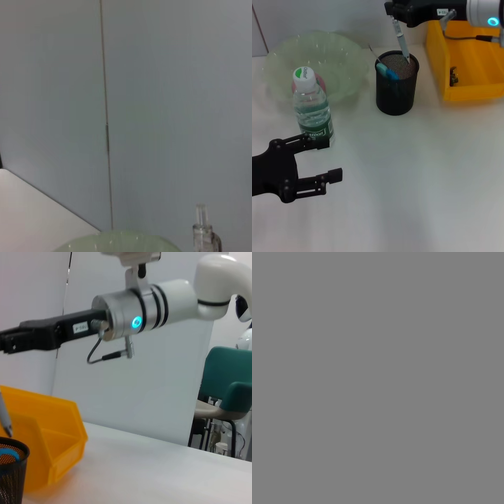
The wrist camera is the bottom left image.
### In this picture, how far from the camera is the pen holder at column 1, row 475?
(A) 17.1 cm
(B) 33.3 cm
B

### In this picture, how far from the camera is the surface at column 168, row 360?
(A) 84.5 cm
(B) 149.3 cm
A

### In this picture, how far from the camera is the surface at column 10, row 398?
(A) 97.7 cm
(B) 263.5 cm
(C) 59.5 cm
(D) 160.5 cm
C

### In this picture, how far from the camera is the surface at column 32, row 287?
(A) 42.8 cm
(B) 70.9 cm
B

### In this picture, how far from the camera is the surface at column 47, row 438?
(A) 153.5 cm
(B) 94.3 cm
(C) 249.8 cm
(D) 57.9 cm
D

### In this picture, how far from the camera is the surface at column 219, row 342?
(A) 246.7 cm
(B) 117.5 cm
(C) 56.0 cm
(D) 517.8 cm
A

